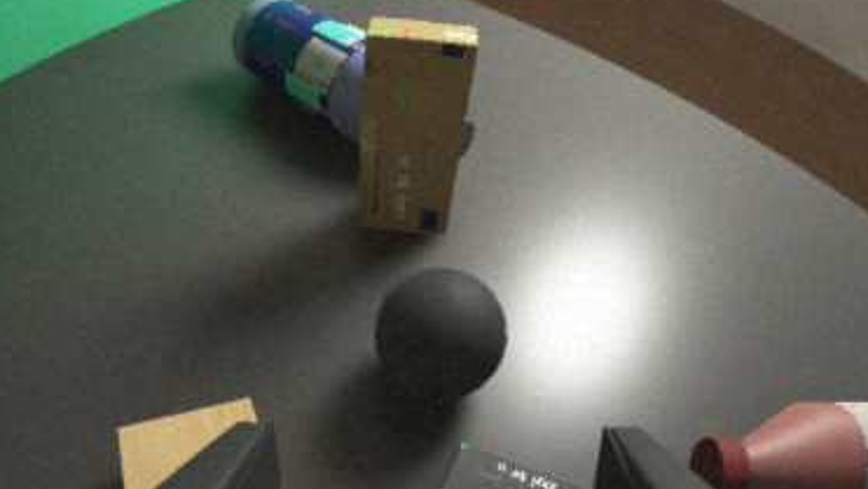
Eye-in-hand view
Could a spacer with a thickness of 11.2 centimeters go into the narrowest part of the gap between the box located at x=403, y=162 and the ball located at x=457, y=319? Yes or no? No
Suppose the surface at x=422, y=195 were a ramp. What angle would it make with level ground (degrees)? 90
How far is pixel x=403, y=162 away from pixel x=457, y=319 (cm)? 10.4
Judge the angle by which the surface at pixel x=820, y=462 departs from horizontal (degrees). 32
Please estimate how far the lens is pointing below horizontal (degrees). 45
